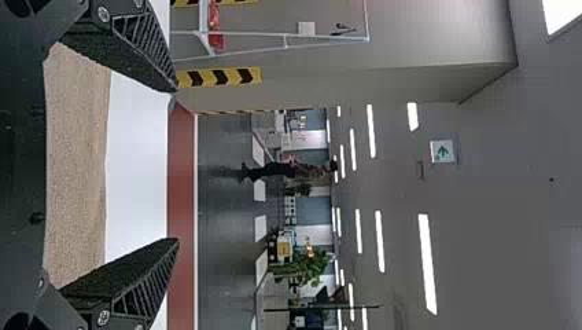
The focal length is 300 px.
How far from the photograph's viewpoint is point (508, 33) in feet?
7.192

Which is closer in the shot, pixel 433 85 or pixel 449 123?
pixel 433 85

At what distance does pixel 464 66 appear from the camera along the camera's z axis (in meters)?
2.203

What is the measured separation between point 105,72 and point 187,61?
6.519 feet

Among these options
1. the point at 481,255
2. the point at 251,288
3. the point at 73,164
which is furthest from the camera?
the point at 251,288

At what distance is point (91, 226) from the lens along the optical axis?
14.47 inches

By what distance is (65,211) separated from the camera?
0.331 m

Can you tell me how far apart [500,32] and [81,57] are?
269.6 cm

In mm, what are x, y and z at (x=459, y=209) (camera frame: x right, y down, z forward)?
(1714, 481, 3103)

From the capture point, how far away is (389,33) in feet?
7.293

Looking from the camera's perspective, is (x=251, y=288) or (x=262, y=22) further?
(x=251, y=288)

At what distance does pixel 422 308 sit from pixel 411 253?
0.772m

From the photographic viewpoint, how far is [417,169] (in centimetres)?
410.4

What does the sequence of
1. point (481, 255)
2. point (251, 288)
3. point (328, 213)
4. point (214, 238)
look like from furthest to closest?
point (328, 213) > point (251, 288) > point (214, 238) > point (481, 255)

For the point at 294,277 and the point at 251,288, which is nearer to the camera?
the point at 251,288

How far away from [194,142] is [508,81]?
2868mm

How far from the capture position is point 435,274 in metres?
3.723

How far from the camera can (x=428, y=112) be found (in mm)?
3710

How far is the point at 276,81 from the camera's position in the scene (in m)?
2.300

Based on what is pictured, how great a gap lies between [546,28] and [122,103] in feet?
8.185

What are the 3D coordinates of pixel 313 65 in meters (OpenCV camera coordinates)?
(0.134, -0.728, 2.206)

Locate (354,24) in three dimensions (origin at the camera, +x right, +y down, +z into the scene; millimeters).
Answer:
(450, -1058, 2249)

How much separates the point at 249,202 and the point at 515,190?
183.47 inches
